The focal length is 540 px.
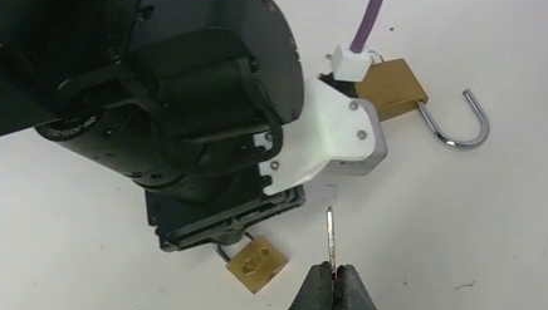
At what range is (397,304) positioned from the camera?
15.62 inches

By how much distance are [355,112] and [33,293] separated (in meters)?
0.292

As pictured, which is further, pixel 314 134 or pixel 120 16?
pixel 314 134

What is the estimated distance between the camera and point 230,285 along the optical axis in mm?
419

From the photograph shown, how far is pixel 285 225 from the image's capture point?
44.3 centimetres

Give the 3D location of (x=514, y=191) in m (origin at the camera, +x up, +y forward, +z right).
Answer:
(-0.030, 0.438, 0.203)

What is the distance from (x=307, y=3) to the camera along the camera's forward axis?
1.901ft

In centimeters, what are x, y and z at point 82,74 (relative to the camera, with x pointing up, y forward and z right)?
(3.1, 22.7, -7.4)

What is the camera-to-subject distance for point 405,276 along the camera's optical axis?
40.8cm

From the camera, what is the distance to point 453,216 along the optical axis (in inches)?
16.97

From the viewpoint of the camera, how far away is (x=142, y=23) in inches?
8.97

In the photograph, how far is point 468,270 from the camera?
0.405 meters

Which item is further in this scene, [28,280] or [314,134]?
[28,280]

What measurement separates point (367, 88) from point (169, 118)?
0.923 ft

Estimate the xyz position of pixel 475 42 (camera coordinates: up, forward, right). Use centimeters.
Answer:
(11.2, 53.1, 20.0)

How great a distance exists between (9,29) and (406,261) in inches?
12.25

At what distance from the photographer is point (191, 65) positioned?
22.6 centimetres

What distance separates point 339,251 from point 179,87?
0.236m

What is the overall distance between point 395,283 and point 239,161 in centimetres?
18.7

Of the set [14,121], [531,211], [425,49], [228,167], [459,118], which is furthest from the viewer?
[425,49]

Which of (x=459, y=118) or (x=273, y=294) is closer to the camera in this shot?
(x=273, y=294)

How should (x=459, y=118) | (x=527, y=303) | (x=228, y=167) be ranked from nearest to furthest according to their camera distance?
1. (x=228, y=167)
2. (x=527, y=303)
3. (x=459, y=118)
